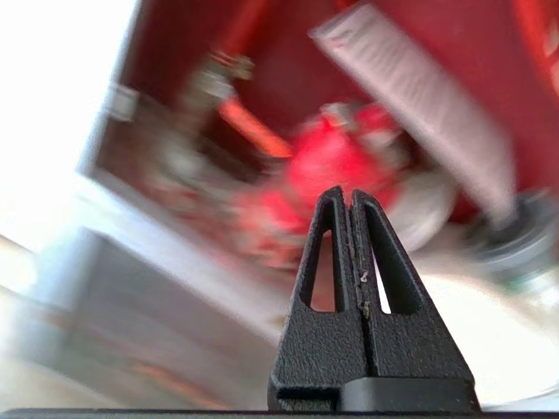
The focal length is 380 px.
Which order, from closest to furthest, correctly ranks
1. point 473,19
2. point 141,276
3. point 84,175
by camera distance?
point 473,19
point 84,175
point 141,276

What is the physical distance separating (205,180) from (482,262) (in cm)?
32.3

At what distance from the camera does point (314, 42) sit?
0.37m

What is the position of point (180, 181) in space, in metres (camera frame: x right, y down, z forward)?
(-0.110, -0.031, 0.437)

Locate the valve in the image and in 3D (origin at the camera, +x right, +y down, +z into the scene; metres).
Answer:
[331, 157], at (0.046, -0.046, 0.330)

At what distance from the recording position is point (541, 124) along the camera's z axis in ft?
1.18

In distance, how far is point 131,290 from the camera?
0.51m

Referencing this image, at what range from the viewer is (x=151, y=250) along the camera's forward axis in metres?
0.43

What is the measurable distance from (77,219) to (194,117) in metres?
0.18

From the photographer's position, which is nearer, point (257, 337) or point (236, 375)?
point (257, 337)

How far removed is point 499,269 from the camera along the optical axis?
395 millimetres

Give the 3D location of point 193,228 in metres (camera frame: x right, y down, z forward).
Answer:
(-0.093, 0.021, 0.422)

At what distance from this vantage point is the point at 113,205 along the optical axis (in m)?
0.40

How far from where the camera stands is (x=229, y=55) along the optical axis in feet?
1.09

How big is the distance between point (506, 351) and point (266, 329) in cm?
30.7

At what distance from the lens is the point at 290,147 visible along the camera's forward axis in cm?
34.6

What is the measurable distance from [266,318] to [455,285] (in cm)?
22.0

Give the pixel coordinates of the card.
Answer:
(418,105)

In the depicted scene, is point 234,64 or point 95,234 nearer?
point 234,64
